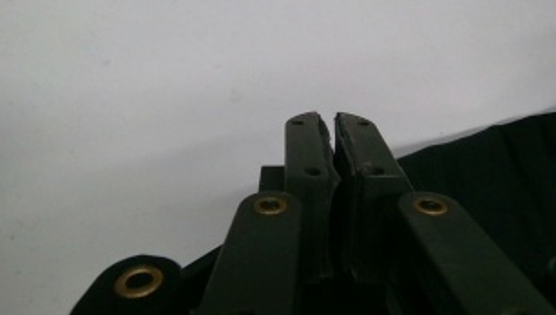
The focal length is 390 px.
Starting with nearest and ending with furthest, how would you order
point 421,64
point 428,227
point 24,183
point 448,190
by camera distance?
point 428,227 → point 24,183 → point 448,190 → point 421,64

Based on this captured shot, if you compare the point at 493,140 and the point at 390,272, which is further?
the point at 493,140

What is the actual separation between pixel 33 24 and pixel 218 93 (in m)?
0.094

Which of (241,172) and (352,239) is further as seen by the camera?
(241,172)

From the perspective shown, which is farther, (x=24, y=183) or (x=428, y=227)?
(x=24, y=183)

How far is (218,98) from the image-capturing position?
0.198 m

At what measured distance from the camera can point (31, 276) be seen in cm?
15.3

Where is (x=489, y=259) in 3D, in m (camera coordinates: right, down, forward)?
(0.034, 0.016, 0.061)

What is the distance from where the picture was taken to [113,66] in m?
0.194

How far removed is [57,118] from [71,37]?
45mm

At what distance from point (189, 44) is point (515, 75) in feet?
0.678

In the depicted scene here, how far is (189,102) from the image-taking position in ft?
0.638

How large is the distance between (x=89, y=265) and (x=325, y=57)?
15.5cm

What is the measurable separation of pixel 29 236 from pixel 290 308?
0.144 m

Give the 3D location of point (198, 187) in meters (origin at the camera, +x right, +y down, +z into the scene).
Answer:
(-0.035, 0.013, 0.179)

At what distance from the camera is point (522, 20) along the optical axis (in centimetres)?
27.1

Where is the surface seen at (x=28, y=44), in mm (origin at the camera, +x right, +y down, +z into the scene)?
(-118, -54, 190)

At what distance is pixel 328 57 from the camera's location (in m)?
0.223

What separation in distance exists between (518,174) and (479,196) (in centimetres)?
3.1

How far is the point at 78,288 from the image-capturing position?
0.508 ft

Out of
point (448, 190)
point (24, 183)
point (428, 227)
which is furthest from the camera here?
point (448, 190)

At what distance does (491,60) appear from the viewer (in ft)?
0.814

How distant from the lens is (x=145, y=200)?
6.79 inches
